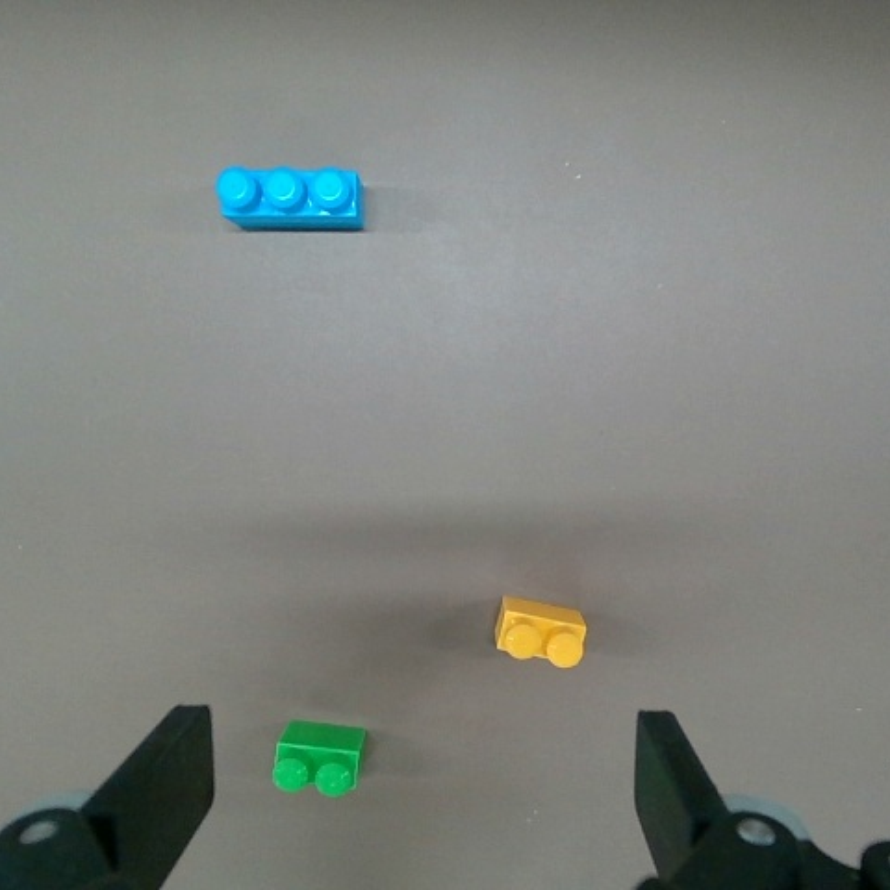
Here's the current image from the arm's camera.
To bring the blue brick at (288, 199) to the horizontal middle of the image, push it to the right.
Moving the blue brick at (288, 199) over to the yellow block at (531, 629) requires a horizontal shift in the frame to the right.
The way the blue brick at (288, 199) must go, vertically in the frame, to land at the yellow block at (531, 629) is down.
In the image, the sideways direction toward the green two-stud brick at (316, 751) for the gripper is left.
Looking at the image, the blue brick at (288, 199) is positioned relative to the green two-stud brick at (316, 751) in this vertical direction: up.
